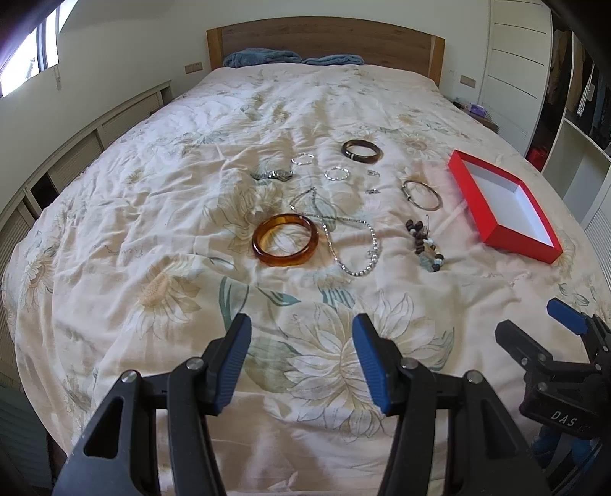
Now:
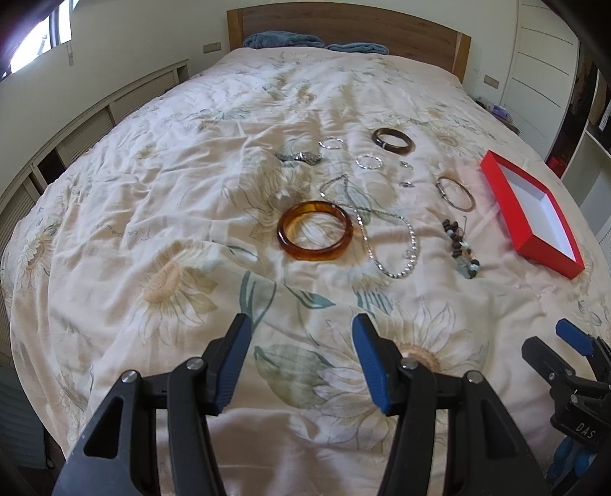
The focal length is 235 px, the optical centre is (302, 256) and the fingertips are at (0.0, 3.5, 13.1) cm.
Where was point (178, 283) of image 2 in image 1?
[168, 289]
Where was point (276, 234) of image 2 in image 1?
[251, 245]
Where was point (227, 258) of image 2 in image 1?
[208, 267]
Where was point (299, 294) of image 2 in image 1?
[269, 294]
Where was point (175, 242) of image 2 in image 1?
[165, 257]
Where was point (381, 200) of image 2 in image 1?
[347, 208]
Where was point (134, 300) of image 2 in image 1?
[131, 307]
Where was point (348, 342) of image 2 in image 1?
[314, 333]
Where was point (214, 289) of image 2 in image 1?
[197, 292]
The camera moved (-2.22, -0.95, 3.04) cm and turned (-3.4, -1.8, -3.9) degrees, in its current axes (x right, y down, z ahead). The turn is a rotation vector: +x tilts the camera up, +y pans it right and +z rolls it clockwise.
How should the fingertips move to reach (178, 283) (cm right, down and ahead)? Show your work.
In image 1: (168, 289)
Lens distortion: noticeable, but triangulation still works here
Without the rotation = (168, 289) rotated by (3.4, 1.8, 3.9) degrees = (177, 266)
Shift in y = 266 - 283 = -17 px
Pixels from centre = 266 - 256 = 10 px
Depth = (focal length * move down - pixels from centre * move ahead) / shift = (235 * (-0.95) - 10 * 3.04) / (-17) = (-223.25 - 30.4) / (-17) = -253.65 / (-17) = 14.9 cm
Right of the camera ≈ -8.8 cm
Down from the camera ≈ 1.9 cm
Offset = (right, down, depth) - fingertips = (-8.8, 1.9, 14.9) - (0.0, 3.5, 13.1) = (-8.8, -1.6, 1.8) cm
Would the fingertips close on that exact spot? no
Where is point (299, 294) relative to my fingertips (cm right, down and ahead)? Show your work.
In image 1: (269, 294)
Lens distortion: small
Without the rotation = (269, 294) rotated by (3.4, 1.8, 3.9) degrees = (275, 278)
Shift in x = 275 - 299 = -24 px
Pixels from centre = 275 - 302 = -27 px
Depth = (focal length * move right - pixels from centre * move ahead) / shift = (235 * (-2.22) - (-27) * 3.04) / (-24) = (-521.7 - (-82.08)) / (-24) = -439.62 / (-24) = 18.3 cm
Right of the camera = (x - centre x) * depth / focal length = (299 - 302) * 18.3 / 235 = -0.2 cm
Down from the camera = (y - centre y) * depth / focal length = (294 - 256) * 18.3 / 235 = 3.0 cm
Offset = (right, down, depth) - fingertips = (-0.2, 3.0, 18.3) - (0.0, 3.5, 13.1) = (-0.2, -0.5, 5.2) cm
Would the fingertips close on that exact spot? no
